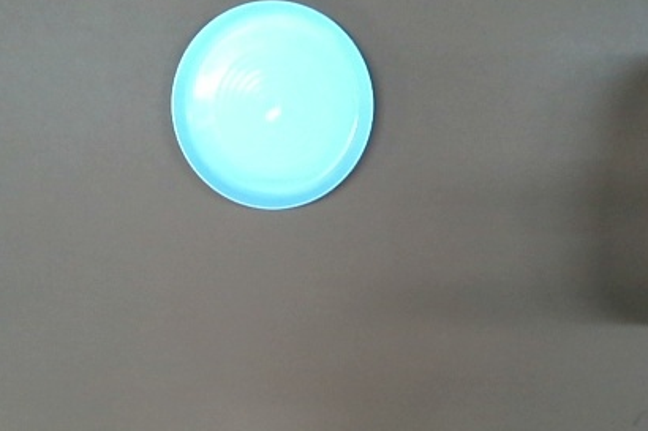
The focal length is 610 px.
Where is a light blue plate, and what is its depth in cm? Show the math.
Location: (271, 93)
Edge pixels: (272, 0), (272, 209)
Size in the image = 209 - 0 = 209 px
Physical size ≈ 18.6 cm
Depth = focal length · physical size / size in the image = 610 · 18.6 / 209 = 54.3 cm
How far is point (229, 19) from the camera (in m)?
0.546
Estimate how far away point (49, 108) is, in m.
0.585
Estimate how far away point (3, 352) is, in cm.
64.9
